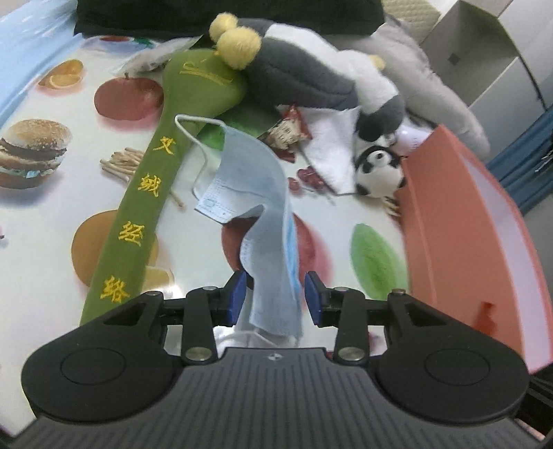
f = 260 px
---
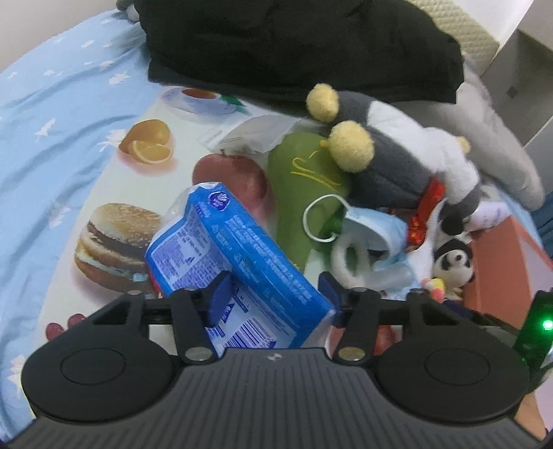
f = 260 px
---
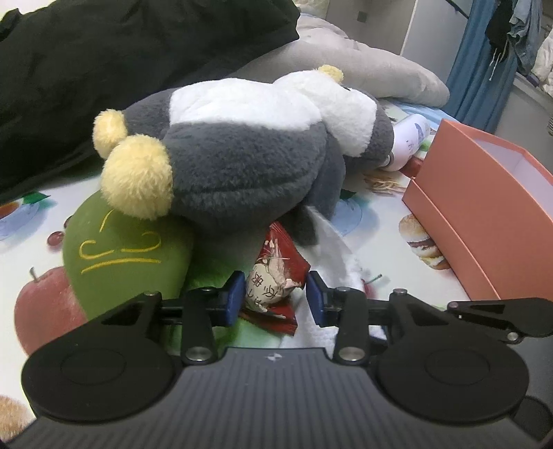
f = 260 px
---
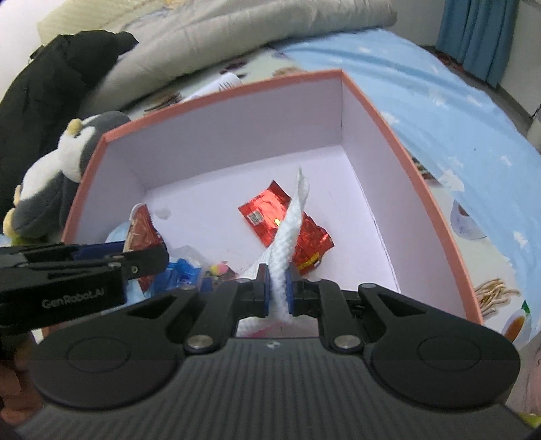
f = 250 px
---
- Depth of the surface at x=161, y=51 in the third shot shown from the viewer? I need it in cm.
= 23.8
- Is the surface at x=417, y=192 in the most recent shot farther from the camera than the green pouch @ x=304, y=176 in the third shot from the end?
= no
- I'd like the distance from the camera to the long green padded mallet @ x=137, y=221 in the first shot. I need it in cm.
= 14.6
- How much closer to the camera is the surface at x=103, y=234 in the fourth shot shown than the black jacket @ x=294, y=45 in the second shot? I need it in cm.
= 8.4
